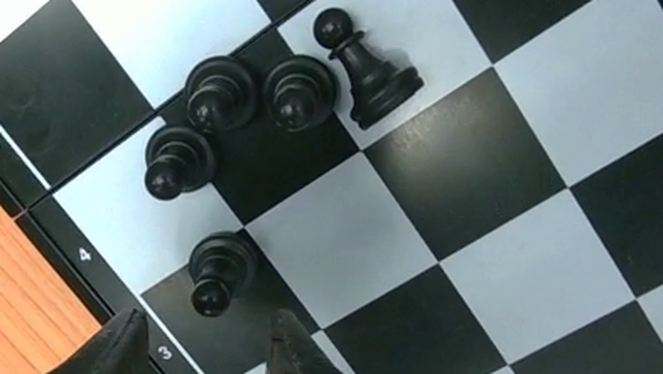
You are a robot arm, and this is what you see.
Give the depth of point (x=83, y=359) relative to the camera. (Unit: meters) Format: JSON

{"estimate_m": 0.105}

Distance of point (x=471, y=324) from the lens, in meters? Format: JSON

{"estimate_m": 0.172}

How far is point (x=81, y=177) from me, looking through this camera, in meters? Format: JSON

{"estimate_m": 0.161}

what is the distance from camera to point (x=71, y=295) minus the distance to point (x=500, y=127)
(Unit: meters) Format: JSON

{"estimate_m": 0.029}

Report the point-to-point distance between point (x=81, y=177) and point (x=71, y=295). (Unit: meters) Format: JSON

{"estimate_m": 0.043}

